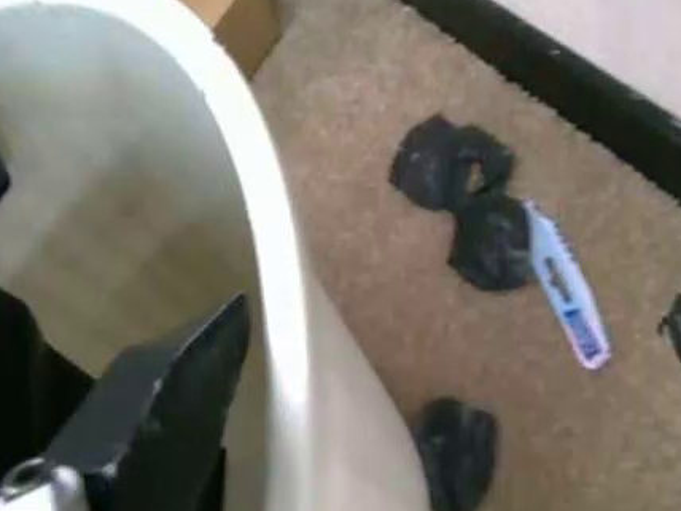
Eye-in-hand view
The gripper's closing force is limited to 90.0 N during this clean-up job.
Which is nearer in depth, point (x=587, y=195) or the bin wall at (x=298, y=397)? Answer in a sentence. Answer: The nearer one is the bin wall at (x=298, y=397).
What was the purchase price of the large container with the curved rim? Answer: The price of the container cannot be determined from the photo.
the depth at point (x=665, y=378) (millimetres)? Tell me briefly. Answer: 310 mm from the camera.
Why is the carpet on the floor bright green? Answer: The carpet is not bright green; it is a brownish beige.
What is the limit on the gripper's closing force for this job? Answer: 90.0 N
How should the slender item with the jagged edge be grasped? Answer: Gently, away from the jagged edge.
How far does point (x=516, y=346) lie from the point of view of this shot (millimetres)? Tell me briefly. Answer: Close to 355 mm.
